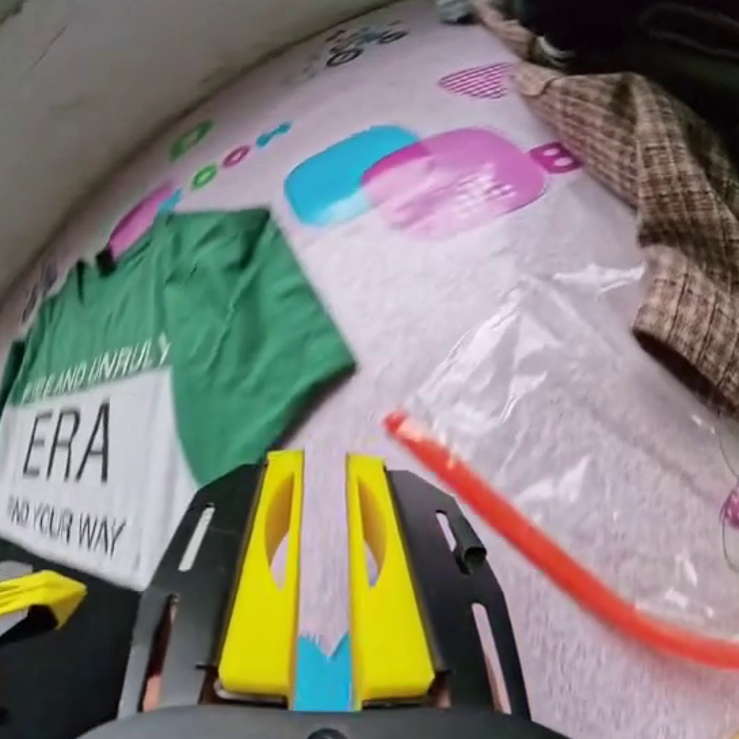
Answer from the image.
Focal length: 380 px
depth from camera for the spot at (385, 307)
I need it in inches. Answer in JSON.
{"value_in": 11.8}

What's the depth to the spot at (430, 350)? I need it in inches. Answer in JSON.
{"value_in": 10.7}

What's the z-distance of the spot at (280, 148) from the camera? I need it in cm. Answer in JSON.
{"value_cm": 46.8}

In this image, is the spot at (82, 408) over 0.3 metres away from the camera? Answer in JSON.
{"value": true}

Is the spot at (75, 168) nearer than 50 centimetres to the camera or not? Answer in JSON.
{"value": false}

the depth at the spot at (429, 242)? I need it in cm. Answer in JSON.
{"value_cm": 31.5}

